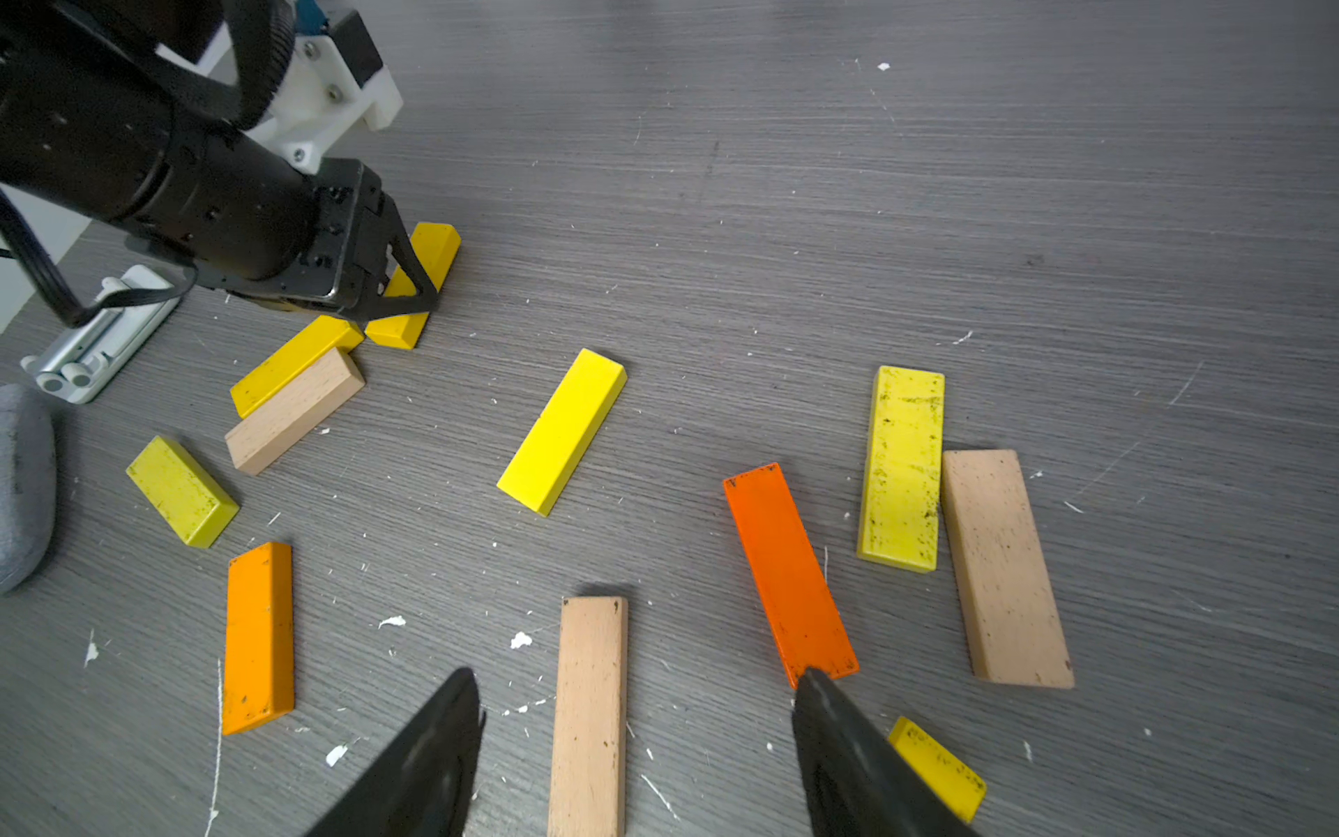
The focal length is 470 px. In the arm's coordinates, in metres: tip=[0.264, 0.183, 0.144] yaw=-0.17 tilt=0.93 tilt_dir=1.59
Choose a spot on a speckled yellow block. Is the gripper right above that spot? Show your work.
Speckled yellow block: pixel (959, 789)
Where the gripper would land: (718, 676)
Offset right in the image: about 0.087 m
Offset up in the image: about -0.033 m
Image right, in the arm's axes = (cos(yaw), sin(yaw)) = (cos(-0.17), sin(-0.17)) = (0.986, -0.169)
Image up, in the arm's axes = (-sin(yaw), cos(yaw)) = (0.169, 0.986)
Move = offset right * image right + offset up * image up = 0.087 * (0.986, -0.169) + (-0.033) * (0.169, 0.986) = (0.080, -0.047) m
Target = tip + move = (0.264, 0.183) + (0.080, -0.047) = (0.344, 0.136) m
Distance to move = sqrt(0.080^2 + (-0.047)^2) = 0.093 m
Lined up (within 0.02 m)? 0.093 >= 0.02, so no
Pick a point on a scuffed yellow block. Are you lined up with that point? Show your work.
Scuffed yellow block: pixel (899, 507)
Where the gripper would land: (718, 676)
Offset right in the image: about 0.085 m
Offset up in the image: about 0.064 m
Image right, in the arm's axes = (cos(yaw), sin(yaw)) = (cos(-0.17), sin(-0.17)) = (0.986, -0.169)
Image up, in the arm's axes = (-sin(yaw), cos(yaw)) = (0.169, 0.986)
Move = offset right * image right + offset up * image up = 0.085 * (0.986, -0.169) + 0.064 * (0.169, 0.986) = (0.095, 0.049) m
Target = tip + move = (0.264, 0.183) + (0.095, 0.049) = (0.359, 0.232) m
Distance to move = sqrt(0.095^2 + 0.049^2) = 0.107 m
Lined up (within 0.02 m)? 0.107 >= 0.02, so no
